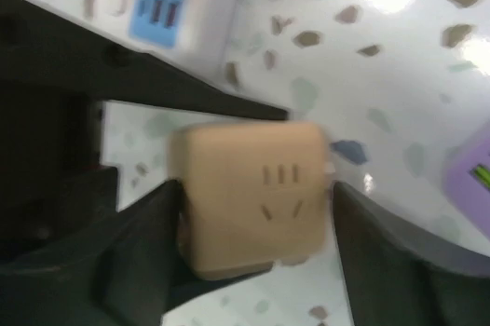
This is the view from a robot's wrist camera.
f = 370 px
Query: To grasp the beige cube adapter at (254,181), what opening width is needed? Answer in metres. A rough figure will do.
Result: 0.05 m
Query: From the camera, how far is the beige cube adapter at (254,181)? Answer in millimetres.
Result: 135 mm
